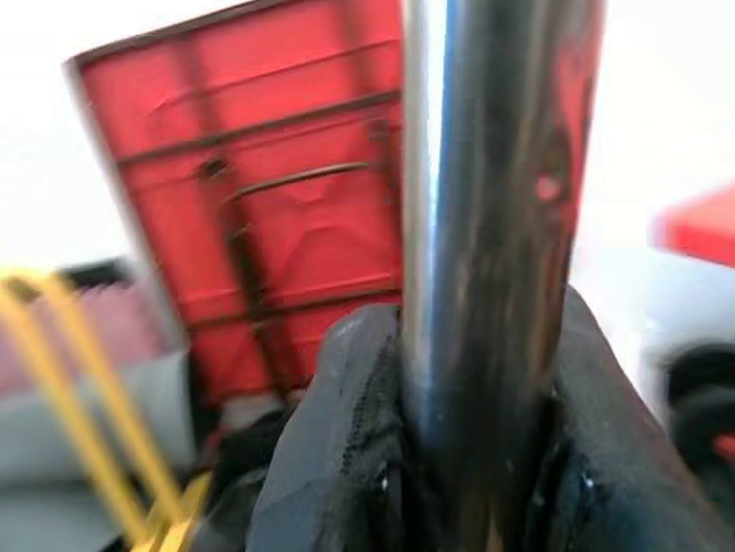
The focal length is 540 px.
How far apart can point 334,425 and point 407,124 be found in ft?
0.116

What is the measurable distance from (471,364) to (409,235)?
0.016 meters

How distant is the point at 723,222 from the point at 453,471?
18.40 inches

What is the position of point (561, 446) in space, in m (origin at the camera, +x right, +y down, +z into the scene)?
(0.022, 0.019, 0.061)

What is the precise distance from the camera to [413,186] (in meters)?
0.060

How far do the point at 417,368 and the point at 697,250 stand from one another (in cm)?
48.8

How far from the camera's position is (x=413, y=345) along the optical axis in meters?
0.062

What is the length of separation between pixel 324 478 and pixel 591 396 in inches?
1.29

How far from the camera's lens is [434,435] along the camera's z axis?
0.063m

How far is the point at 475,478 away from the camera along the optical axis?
0.209 ft

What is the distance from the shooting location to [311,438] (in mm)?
62

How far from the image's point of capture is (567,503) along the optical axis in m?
0.059

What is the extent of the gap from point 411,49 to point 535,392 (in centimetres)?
4.1

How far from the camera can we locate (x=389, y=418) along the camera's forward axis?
64 mm

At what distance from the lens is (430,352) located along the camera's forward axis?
0.061 m

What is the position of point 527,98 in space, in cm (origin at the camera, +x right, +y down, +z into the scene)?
(1.6, -1.8, 5.4)

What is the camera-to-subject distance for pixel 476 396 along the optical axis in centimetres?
6.0

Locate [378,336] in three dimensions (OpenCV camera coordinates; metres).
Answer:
(0.002, 0.008, 0.075)
